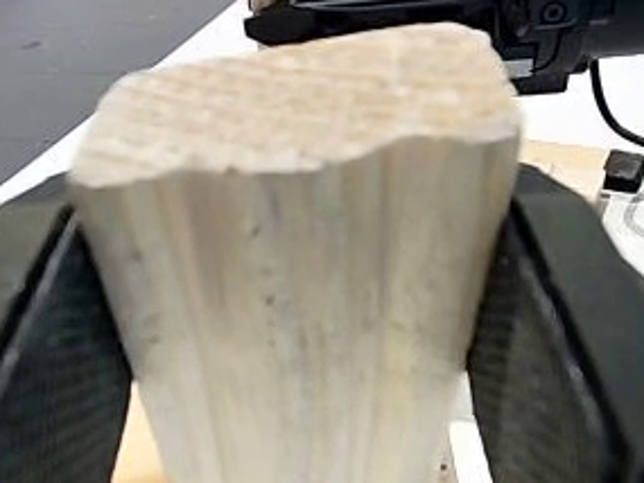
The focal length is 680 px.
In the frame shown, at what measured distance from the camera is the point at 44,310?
0.066m

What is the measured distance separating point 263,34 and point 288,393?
0.142m

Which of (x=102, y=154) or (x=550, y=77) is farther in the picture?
(x=550, y=77)

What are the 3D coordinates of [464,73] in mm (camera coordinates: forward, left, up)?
(76, -16, 19)

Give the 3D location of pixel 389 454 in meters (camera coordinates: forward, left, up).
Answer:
(0.097, -0.009, -0.029)

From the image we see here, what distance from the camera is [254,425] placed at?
0.297ft

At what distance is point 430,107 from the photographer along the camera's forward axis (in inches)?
2.77

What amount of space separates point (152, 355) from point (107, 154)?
2.5 centimetres

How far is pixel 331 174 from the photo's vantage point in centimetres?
6.7

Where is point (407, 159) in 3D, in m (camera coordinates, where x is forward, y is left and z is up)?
(0.067, -0.009, 0.008)

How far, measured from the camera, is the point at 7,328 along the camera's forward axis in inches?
2.47

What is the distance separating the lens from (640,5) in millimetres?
200

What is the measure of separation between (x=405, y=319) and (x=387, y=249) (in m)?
0.010

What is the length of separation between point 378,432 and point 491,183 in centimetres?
4.0

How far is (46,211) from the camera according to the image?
0.074 m

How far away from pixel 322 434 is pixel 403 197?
1.49 inches

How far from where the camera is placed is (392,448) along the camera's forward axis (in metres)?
0.095

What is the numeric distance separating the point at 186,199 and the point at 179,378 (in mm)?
26

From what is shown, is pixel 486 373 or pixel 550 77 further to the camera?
pixel 550 77

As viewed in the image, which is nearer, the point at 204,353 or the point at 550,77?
the point at 204,353

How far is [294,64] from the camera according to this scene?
8.1 cm
